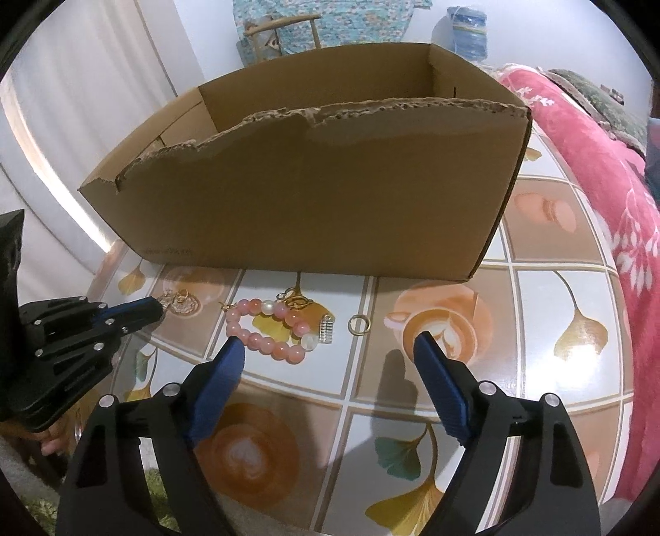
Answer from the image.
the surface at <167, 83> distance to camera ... 39.9 in
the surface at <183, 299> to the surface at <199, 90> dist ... 10.9 in
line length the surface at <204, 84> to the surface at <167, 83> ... 58.7 in
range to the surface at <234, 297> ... 6.8 in
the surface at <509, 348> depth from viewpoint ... 4.5 in
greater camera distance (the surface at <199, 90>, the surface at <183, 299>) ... The surface at <199, 90>
